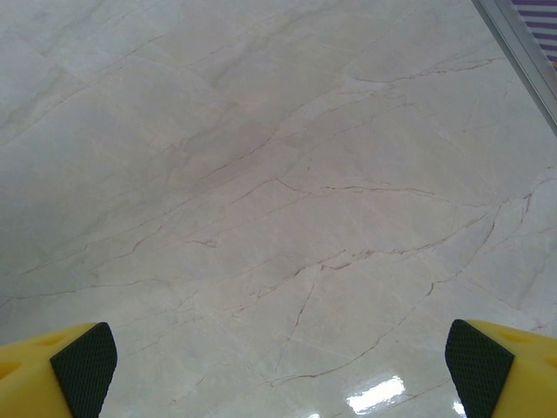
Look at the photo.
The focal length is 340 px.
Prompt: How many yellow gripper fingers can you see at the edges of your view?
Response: Two fingers

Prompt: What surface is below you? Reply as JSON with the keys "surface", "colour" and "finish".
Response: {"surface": "marble-look floor with veins", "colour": "pale beige-grey", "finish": "glossy"}

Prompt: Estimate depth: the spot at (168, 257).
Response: Approx. 239 millimeters

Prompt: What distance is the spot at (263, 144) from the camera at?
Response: Approx. 251 millimeters

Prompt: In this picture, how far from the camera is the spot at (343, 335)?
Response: Approx. 228 millimeters

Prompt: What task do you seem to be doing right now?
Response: No clear task is under way, as nothing is held or within reach between my open gripper fingers.

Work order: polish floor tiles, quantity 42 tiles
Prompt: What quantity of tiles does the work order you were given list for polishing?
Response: The work order lists 42 tiles for polishing.

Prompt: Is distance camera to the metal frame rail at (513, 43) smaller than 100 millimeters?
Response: No

